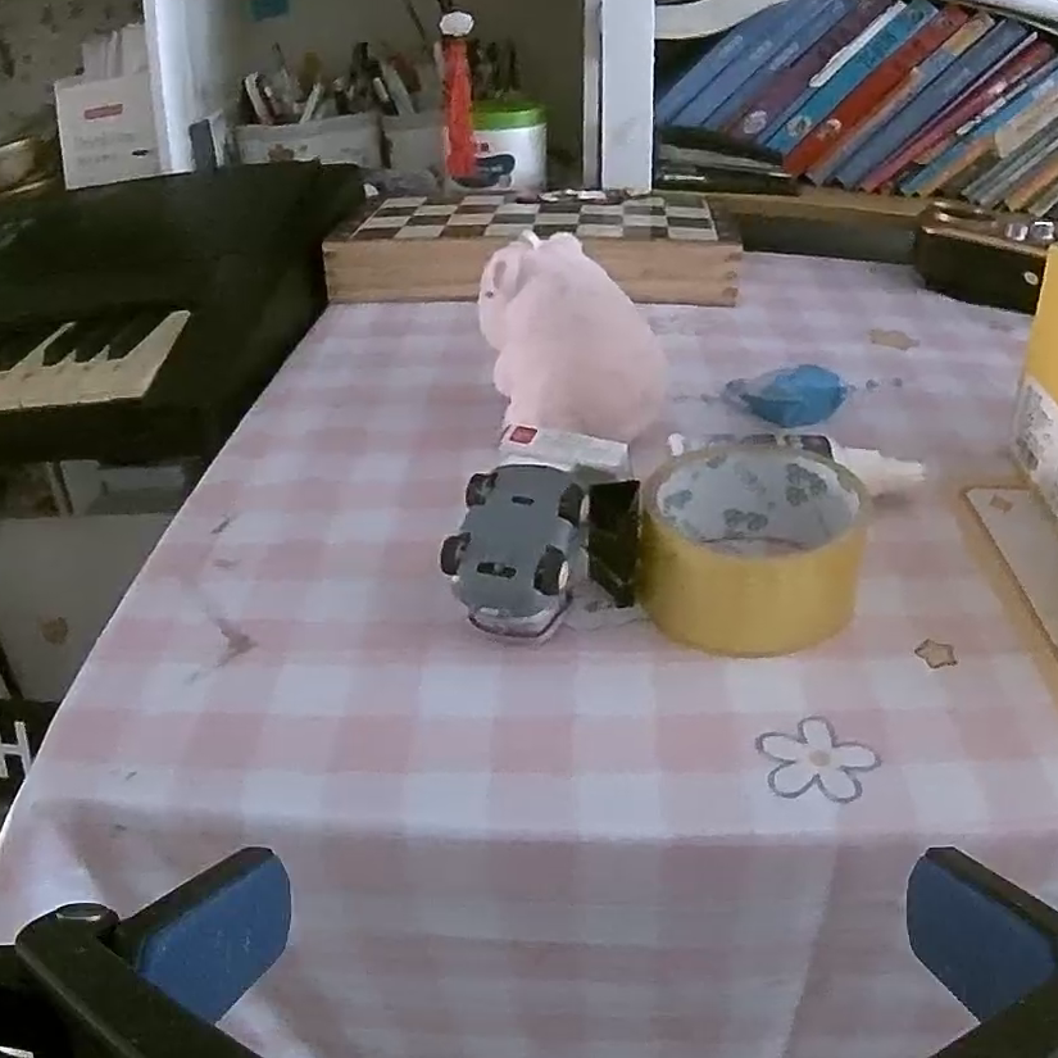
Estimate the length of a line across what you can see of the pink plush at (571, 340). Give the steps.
Physical size ≈ 7.2 cm
Edge pixels: (497, 358), (647, 322)
Apparent size = √((647 - 497)² + (358 - 322)²) = 154 px
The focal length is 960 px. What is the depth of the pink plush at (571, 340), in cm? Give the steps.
Distance from the camera = focal length · physical size / apparent size = 960 · 7.2 / 154 = 44.9 cm
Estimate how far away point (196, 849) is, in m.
0.288
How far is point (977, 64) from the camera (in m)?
0.703
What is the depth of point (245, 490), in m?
0.435
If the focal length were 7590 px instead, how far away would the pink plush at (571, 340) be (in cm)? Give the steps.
Distance from the camera = focal length · physical size / apparent size = 7590 · 7.2 / 154 = 354.9 cm
